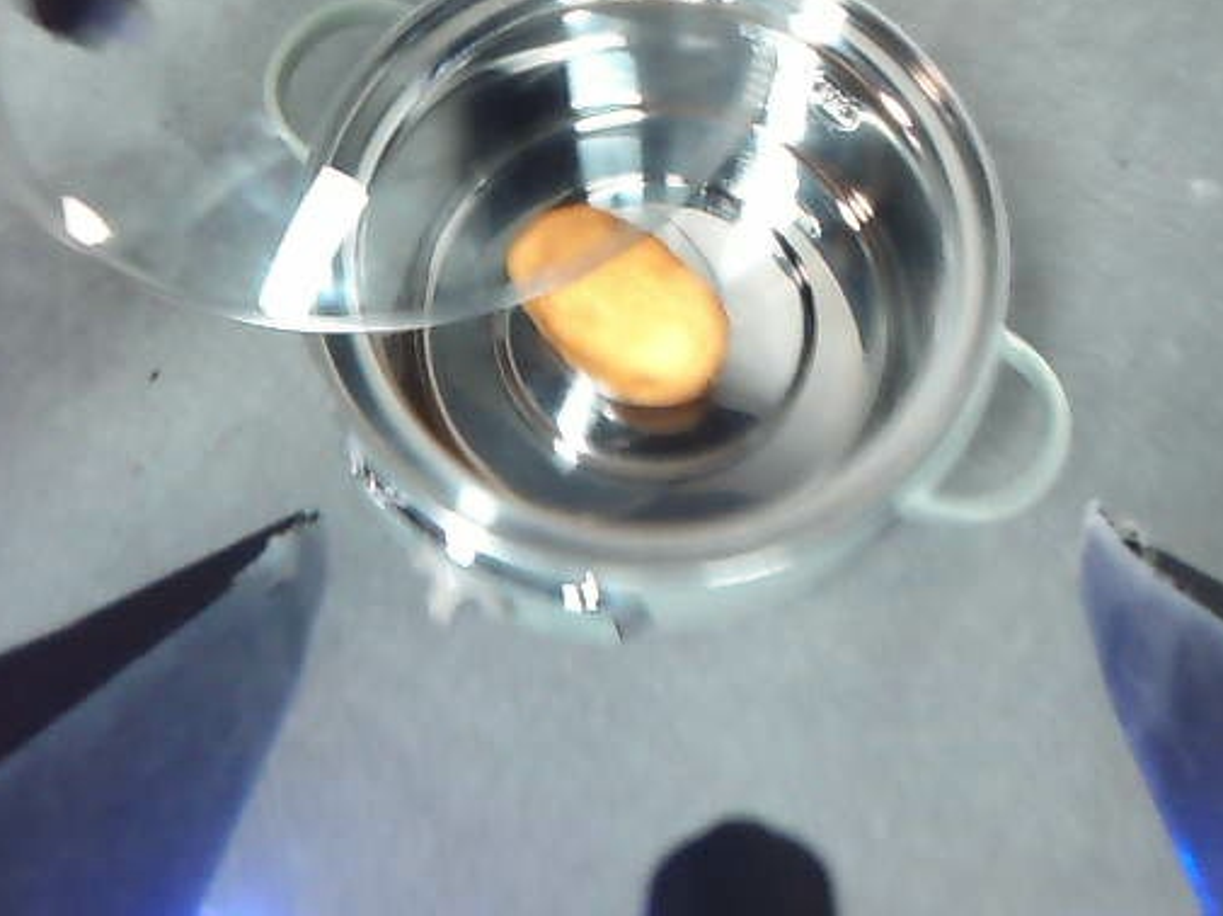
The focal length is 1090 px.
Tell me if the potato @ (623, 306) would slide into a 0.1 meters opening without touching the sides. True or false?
true
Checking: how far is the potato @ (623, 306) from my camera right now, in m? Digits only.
0.388
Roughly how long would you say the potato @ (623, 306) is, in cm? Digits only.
9.2
